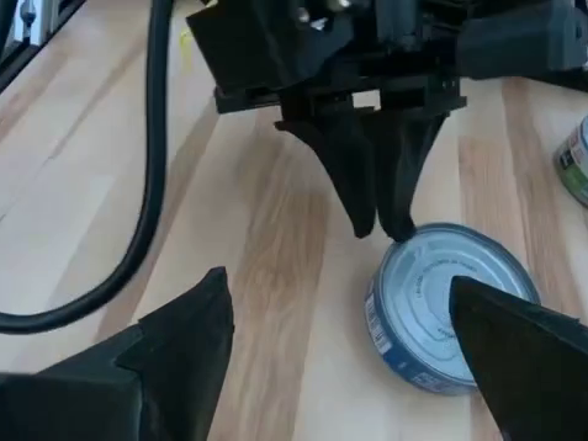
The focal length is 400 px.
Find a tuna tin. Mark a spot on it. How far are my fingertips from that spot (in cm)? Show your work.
Where the fingertips would meet: at (349, 289), depth ≈ 10.9 cm
Tuna tin: at (448, 251), depth ≈ 21.2 cm
Forward = object depth - fingertip depth = 21.2 - 10.9 = 10.3 cm
Right of the fingertips ≈ 6.2 cm
Down from the fingertips ≈ -0.2 cm
Straight-line distance = √(forward² + right² + down²) = √(10.3² + 6.2² + (-0.2)²) = 12.0 cm
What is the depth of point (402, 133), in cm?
18.2
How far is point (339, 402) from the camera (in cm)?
19.5
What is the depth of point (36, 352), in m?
0.19
